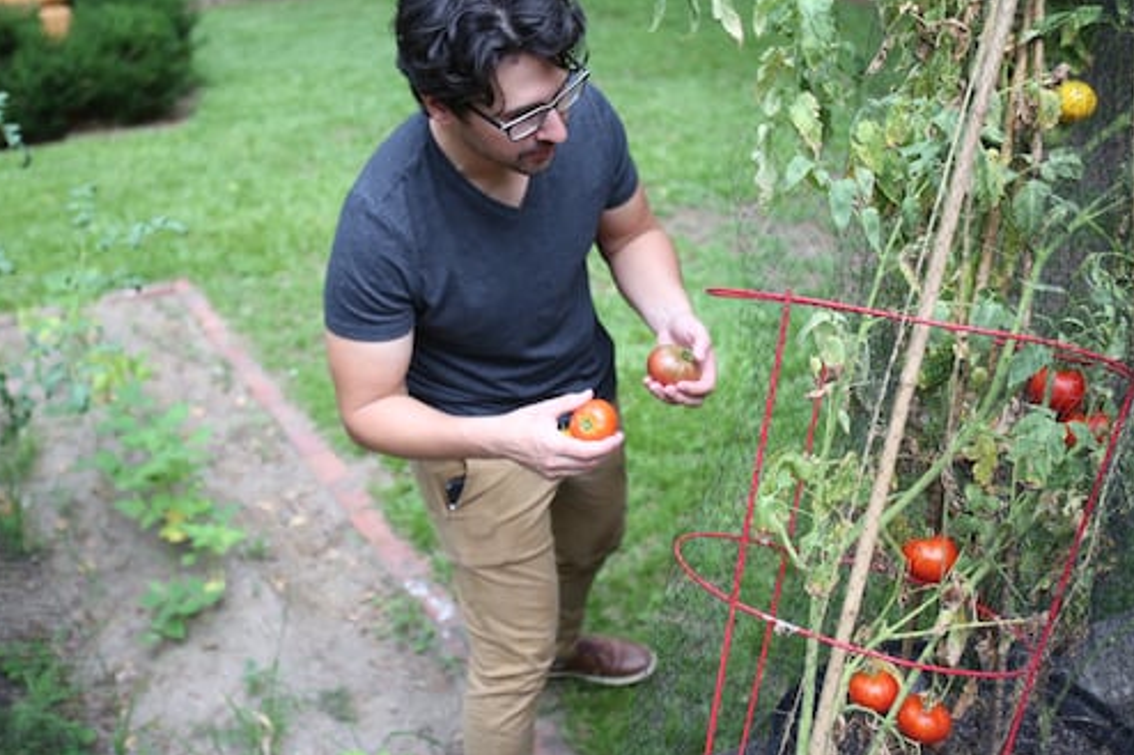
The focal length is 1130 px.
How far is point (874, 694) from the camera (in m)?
1.446
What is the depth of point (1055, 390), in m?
1.515
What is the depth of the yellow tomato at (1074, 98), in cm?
136.0
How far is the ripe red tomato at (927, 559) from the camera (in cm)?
148.5
